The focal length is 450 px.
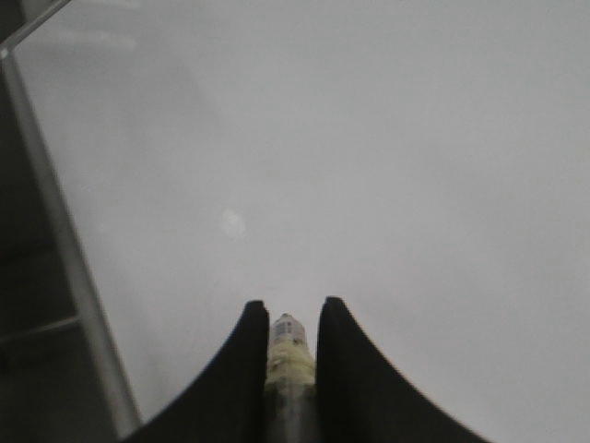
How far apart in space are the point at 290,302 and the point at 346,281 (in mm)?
39

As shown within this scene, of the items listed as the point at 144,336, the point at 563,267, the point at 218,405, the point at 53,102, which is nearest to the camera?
the point at 218,405

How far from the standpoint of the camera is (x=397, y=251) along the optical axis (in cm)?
28.0

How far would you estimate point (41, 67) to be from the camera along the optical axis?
49.1 cm

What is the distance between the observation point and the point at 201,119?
0.381 meters

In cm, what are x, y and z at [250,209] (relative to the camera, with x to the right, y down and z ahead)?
(-3.6, -0.2, 33.0)

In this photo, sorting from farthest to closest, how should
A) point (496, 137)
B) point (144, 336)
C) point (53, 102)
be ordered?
point (53, 102)
point (144, 336)
point (496, 137)

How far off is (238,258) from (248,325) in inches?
8.84

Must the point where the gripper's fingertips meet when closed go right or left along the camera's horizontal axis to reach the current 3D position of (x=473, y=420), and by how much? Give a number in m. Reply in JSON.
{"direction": "right", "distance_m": 0.090}

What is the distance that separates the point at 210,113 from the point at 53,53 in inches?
9.43

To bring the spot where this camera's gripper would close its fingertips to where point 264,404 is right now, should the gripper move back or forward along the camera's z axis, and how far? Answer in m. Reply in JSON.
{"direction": "back", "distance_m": 0.032}

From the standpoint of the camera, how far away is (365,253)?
0.942ft

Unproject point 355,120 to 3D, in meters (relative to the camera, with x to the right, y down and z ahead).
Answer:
(0.041, -0.065, 0.323)

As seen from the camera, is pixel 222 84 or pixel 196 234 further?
pixel 222 84

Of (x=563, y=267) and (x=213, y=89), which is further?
(x=213, y=89)

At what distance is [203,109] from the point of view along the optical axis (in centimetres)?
38.4

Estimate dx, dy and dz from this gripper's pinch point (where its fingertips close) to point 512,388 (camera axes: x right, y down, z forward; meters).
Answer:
(0.109, 0.059, 0.117)

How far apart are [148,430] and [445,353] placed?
21.9 centimetres

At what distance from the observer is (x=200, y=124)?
0.379 meters

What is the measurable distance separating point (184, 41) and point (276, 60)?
10.7cm

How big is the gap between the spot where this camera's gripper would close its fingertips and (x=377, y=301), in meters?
0.165

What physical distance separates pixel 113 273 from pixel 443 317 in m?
0.248

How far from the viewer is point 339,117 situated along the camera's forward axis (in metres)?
0.329

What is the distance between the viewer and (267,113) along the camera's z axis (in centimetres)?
35.6

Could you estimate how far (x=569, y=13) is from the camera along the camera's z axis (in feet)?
0.960

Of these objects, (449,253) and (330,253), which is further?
(330,253)

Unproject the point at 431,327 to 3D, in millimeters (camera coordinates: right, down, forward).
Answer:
(76, 66, 258)
